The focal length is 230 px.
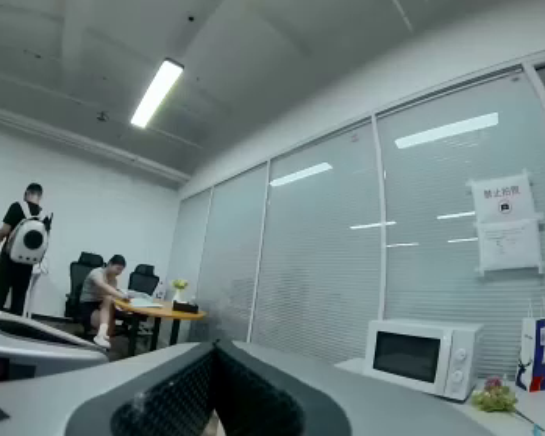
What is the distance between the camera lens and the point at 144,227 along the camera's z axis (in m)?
3.32

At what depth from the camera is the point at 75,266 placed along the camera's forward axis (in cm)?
205.3

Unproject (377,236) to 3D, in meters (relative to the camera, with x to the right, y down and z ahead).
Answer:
(0.636, 0.109, 1.432)

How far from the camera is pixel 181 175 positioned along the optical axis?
347.5 cm

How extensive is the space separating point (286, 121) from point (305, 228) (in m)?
1.17

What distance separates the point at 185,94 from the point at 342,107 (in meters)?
2.25

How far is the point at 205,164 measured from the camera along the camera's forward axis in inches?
133.07

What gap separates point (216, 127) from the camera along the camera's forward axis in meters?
3.49

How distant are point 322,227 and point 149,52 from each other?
9.304 ft

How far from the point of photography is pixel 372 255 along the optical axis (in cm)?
141.6

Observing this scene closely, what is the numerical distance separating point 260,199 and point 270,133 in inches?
28.87

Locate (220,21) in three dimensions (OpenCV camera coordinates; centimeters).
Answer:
(-42.1, -202.0, 198.6)

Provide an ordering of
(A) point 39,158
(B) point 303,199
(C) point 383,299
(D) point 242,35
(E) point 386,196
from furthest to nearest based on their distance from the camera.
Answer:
(A) point 39,158 > (D) point 242,35 > (B) point 303,199 > (E) point 386,196 > (C) point 383,299

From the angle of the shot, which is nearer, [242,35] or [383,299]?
[383,299]

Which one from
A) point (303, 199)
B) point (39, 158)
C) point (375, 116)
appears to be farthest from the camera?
point (39, 158)

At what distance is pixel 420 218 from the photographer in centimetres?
128.1

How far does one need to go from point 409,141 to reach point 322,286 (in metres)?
1.08

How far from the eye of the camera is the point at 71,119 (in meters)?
2.67

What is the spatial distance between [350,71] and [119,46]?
2640 millimetres

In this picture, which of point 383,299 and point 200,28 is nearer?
point 383,299

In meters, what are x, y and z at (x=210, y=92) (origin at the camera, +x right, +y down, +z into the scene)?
(-0.792, -1.728, 2.949)

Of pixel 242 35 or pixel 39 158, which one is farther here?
pixel 39 158

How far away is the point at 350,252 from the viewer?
4.990 feet
